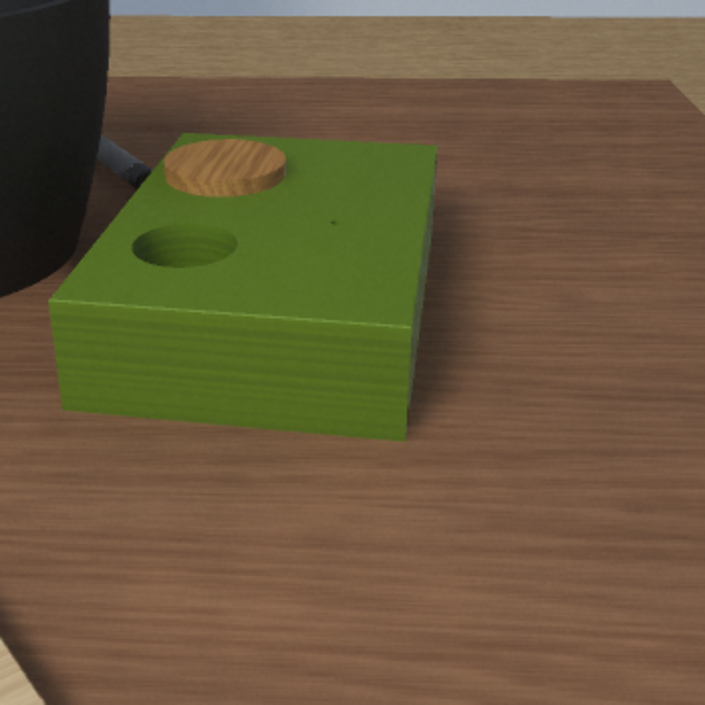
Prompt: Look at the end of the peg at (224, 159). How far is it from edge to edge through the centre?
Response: roughly 1.9 inches

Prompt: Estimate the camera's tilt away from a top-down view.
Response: roughly 60 deg

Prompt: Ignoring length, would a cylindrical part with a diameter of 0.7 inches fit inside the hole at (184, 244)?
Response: yes

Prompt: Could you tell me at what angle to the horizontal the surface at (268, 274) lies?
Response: roughly 0 deg

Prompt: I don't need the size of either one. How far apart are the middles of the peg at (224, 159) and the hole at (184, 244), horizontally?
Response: roughly 2.7 inches

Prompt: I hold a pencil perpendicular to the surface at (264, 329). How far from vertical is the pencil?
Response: roughly 90 deg

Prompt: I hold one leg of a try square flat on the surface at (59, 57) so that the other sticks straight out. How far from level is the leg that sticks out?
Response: roughly 6 deg

